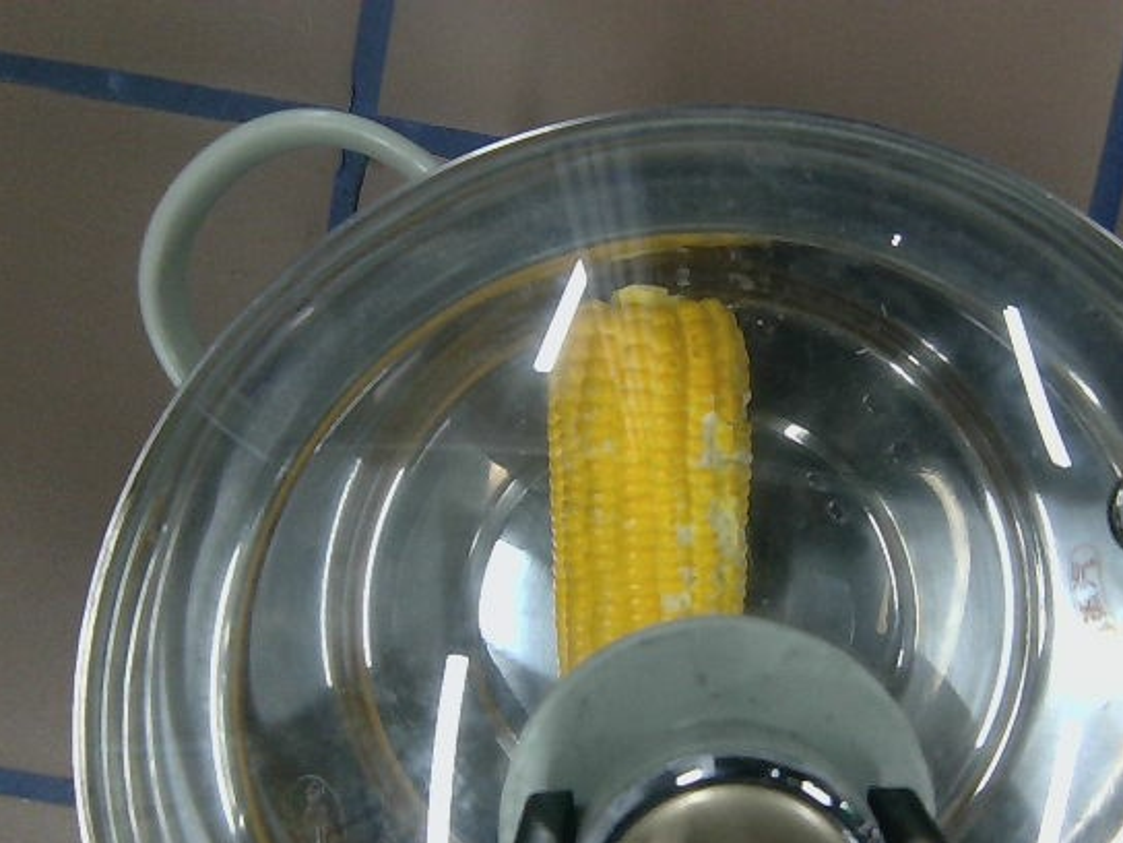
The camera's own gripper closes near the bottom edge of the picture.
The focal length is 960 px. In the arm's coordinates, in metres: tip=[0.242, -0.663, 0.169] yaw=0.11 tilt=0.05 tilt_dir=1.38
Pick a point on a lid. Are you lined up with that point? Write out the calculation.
Lid: pixel (971, 494)
Where the gripper would land: (718, 841)
Error right in the picture ≈ 0.078 m
Error up in the picture ≈ 0.050 m
Picture right, in the arm's axes = (cos(yaw), sin(yaw)) = (cos(0.11), sin(0.11)) = (0.994, 0.110)
Picture up, in the arm's axes = (-sin(yaw), cos(yaw)) = (-0.110, 0.994)
Move = error right * picture right + error up * picture up = 0.078 * (0.994, 0.110) + 0.050 * (-0.110, 0.994) = (0.072, 0.058) m
New position = tip + move = (0.242, -0.663) + (0.072, 0.058) = (0.314, -0.605) m
Distance to move = sqrt(0.072^2 + 0.058^2) = 0.092 m
Lined up (within 0.02 m)? 0.092 >= 0.02, so no
